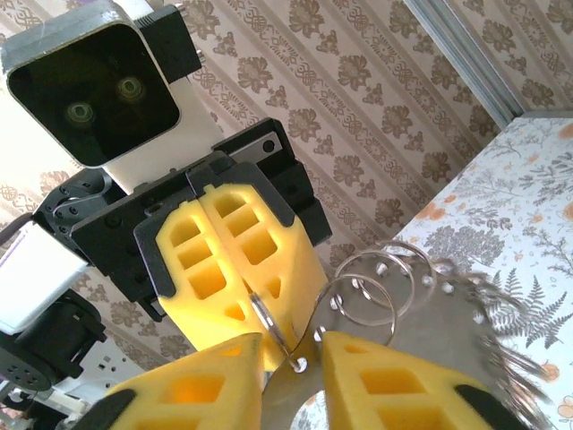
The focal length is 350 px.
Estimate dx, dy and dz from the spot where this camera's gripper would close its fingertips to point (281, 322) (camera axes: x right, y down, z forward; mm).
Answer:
(-3, -6, 2)

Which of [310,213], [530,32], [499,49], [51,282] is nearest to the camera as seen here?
[310,213]

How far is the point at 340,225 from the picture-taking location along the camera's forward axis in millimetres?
776

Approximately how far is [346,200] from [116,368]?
525 millimetres

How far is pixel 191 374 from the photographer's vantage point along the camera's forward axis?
7.1 cm

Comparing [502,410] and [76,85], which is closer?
[502,410]

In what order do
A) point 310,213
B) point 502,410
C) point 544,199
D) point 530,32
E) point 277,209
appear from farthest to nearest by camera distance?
point 530,32 > point 544,199 > point 310,213 > point 277,209 > point 502,410

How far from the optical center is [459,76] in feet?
2.346

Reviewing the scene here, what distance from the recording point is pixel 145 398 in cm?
6.2

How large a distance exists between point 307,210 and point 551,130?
61.5 centimetres

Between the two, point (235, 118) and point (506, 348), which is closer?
point (506, 348)

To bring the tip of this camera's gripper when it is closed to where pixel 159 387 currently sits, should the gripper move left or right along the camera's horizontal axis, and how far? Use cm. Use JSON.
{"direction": "left", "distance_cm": 2.5}

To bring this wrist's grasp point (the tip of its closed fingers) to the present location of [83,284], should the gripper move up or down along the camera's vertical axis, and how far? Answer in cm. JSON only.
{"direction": "down", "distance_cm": 11.5}

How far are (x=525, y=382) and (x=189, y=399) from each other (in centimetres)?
41.0

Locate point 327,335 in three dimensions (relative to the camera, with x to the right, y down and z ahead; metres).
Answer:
(0.009, 0.030, 0.086)

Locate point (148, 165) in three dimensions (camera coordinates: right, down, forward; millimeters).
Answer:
(-61, -21, 151)

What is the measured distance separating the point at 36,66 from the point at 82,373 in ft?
1.309

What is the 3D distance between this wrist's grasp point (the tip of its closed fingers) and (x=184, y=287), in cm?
3.8

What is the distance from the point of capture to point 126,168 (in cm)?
14.6

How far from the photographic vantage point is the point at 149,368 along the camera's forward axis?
0.821 metres

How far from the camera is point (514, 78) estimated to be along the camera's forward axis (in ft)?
2.181

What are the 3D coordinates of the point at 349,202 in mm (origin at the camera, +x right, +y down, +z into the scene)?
(132, -26, 764)

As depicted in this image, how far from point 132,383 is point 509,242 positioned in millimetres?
548

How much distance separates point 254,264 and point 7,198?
786 mm

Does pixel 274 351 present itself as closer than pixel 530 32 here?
Yes

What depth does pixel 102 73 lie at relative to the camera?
111 millimetres

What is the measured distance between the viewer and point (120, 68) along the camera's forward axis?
0.369 ft
